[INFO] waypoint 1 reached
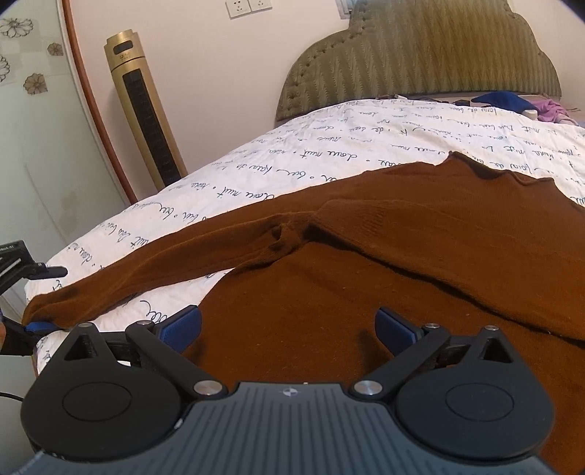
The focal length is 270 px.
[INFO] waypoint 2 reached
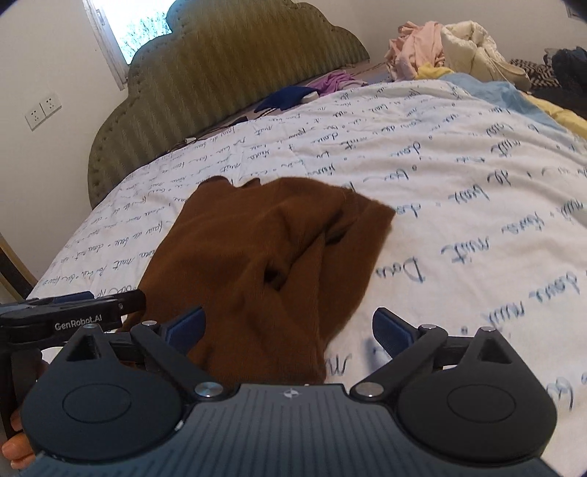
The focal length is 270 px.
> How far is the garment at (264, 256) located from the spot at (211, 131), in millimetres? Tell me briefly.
Approximately 1204 mm.
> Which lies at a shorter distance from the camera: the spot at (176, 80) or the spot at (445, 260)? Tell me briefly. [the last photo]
The spot at (445, 260), it seems.
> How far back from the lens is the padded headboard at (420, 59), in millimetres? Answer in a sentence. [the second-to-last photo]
It's 911 mm away.
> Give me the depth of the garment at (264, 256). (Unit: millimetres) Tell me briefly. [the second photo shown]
Roughly 184 mm.
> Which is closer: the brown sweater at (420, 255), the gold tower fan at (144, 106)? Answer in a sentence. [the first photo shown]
The brown sweater is closest.
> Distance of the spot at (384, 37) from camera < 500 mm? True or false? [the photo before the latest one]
False
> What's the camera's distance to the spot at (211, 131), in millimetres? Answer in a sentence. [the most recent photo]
It's about 1192 mm away.
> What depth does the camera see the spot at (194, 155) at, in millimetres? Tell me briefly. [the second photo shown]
Somewhere near 626 mm.
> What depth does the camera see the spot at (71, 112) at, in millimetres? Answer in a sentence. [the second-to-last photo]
It's roughly 718 mm from the lens.
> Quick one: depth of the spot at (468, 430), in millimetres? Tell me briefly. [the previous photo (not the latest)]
Maybe 36 mm.
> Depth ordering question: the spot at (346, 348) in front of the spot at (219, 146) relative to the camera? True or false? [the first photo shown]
True
